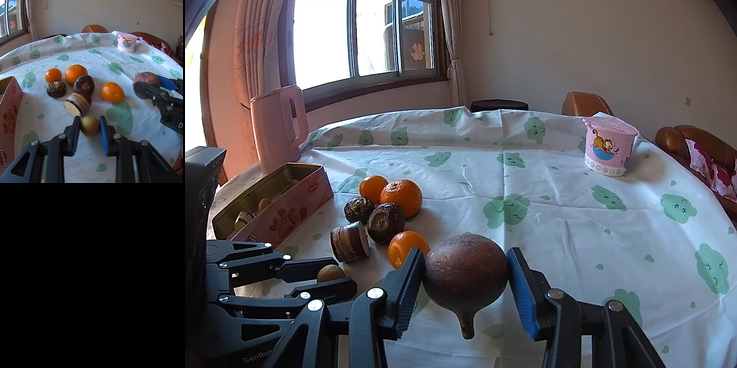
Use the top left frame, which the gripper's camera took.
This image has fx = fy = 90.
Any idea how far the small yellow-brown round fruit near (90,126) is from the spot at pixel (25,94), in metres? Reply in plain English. The distance separating the small yellow-brown round fruit near (90,126) and the spot at pixel (25,94) is roughly 0.160 metres.
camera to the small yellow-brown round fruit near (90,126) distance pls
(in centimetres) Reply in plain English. Along the camera's viewing axis, the small yellow-brown round fruit near (90,126) is 10.0 centimetres out.
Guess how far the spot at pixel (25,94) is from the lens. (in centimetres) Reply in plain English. Along the camera's viewing axis, the spot at pixel (25,94) is 16.3 centimetres out.
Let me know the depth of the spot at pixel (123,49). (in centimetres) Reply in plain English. The distance between the lens and the spot at pixel (123,49) is 38.2 centimetres.
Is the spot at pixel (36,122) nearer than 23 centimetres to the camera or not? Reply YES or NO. YES
